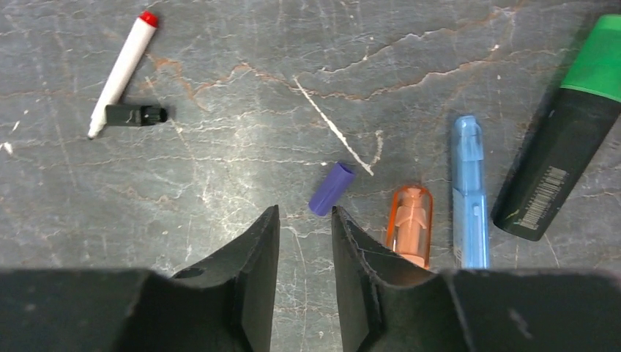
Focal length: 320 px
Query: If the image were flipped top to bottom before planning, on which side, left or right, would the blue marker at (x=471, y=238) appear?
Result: Right.
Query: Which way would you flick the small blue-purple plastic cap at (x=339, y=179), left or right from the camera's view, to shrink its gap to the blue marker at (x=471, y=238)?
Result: Right.
